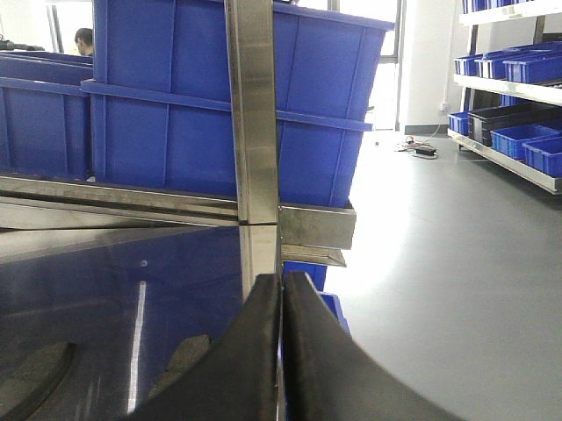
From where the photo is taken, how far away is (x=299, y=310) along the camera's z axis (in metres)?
0.096

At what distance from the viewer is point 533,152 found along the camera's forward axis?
10.855 ft

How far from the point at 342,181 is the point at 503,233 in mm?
2463

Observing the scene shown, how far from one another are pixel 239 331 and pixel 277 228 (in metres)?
0.569

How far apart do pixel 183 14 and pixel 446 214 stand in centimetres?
285.5

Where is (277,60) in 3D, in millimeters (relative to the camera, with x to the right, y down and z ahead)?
(-3, -212, 678)

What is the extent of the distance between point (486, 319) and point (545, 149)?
2.014 meters

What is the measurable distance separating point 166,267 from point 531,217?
3121mm

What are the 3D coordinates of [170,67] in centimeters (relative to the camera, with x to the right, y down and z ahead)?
(-17.2, -20.3, 68.5)

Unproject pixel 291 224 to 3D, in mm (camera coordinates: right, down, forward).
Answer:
(20, 48, 730)

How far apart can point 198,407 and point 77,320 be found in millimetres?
431

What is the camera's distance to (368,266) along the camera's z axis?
2.481 metres

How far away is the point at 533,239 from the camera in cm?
272.7

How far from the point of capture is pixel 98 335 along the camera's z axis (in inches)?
16.21

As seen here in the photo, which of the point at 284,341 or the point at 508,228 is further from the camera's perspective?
the point at 508,228

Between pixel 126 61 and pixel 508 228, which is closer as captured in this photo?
pixel 126 61

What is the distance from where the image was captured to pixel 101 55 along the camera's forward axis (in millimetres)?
683

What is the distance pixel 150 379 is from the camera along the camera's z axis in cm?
35.2

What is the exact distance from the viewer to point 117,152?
73.2 cm

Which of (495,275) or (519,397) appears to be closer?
(519,397)

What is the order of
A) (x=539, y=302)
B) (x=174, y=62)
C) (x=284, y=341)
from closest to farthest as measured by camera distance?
1. (x=284, y=341)
2. (x=174, y=62)
3. (x=539, y=302)

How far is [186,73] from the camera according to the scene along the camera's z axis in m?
0.687

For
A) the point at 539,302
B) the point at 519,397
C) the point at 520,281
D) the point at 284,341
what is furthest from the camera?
the point at 520,281
